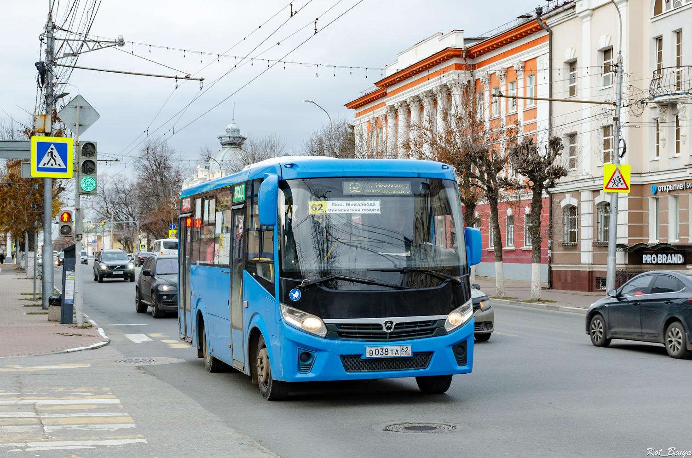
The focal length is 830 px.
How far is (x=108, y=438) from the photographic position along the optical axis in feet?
23.7

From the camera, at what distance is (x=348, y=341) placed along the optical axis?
8633 millimetres

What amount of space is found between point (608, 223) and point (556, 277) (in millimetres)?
4037

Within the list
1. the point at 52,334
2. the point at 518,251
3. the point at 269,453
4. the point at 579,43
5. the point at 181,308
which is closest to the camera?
the point at 269,453

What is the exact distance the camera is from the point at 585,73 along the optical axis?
37.4 m

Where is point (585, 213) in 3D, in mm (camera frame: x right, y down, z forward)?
(10705, -690, 37312)

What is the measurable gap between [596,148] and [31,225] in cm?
2365

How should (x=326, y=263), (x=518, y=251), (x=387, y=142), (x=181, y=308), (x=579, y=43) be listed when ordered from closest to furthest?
(x=326, y=263) < (x=181, y=308) < (x=579, y=43) < (x=518, y=251) < (x=387, y=142)

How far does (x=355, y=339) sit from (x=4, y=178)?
30.9m

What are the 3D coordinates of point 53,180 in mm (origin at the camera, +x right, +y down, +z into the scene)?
(-9745, -1633, 27766)

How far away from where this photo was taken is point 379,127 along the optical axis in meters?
58.8

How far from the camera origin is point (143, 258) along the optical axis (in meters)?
68.2

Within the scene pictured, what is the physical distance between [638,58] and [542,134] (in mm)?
7866

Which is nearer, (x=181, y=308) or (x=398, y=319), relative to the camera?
(x=398, y=319)

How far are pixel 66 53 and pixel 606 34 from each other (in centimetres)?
2371

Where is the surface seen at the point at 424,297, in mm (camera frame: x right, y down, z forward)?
(841, 733, 8875)

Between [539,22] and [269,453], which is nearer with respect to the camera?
[269,453]

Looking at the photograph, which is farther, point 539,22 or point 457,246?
point 539,22

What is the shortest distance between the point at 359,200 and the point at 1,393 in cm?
487

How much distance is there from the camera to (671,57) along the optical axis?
3253 cm

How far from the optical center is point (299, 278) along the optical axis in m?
8.66

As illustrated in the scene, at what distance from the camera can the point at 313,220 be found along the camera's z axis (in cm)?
887

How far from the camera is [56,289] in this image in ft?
89.2
